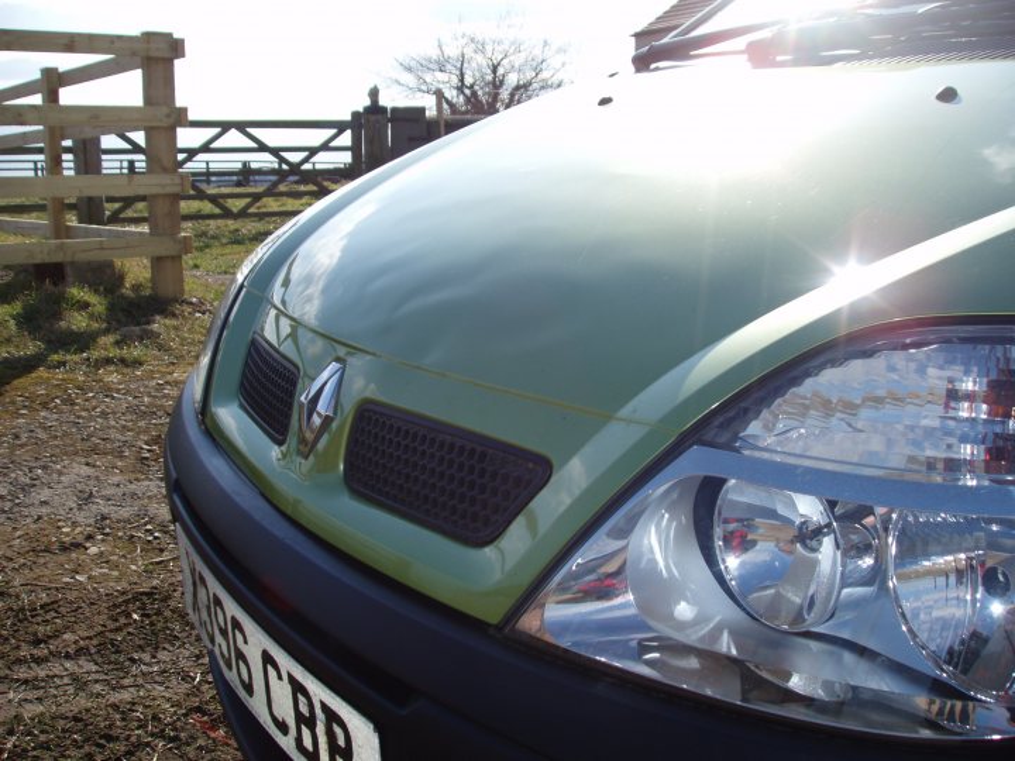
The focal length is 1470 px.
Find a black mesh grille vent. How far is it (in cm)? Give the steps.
Position in the image: (440, 474)
Edges: (348, 446), (529, 500)
Size in pixels = √((529 − 348)² + (500 − 446)²) = 189 px
Real size ≈ 22.5 cm
Distance from the camera = focal length × real size ÷ size in pixels = 1470 × 22.5 ÷ 189 = 175.0 cm
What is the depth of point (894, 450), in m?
1.539
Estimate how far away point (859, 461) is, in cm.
154.4
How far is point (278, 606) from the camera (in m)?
1.851
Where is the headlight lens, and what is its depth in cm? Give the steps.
Position in the image: (222, 322)
Edges: (198, 416), (275, 234)
Size in pixels = √((275 − 198)² + (416 − 234)²) = 198 px
Real size ≈ 32.6 cm
Distance from the camera = focal length × real size ÷ size in pixels = 1470 × 32.6 ÷ 198 = 242.0 cm
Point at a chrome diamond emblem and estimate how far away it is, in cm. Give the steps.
Position in the image: (319, 406)
Edges: (300, 455), (336, 362)
Size in pixels = √((336 − 300)² + (455 − 362)²) = 100 px
Real size ≈ 13.1 cm
Distance from the camera = focal length × real size ÷ size in pixels = 1470 × 13.1 ÷ 100 = 192.6 cm
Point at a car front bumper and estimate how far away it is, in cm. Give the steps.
Position in the image: (447, 651)
Edges: (172, 510), (1004, 750)
Size in pixels = √((1004 − 172)² + (750 − 510)²) = 866 px
Real size ≈ 97.5 cm
Distance from the camera = focal length × real size ÷ size in pixels = 1470 × 97.5 ÷ 866 = 165.5 cm
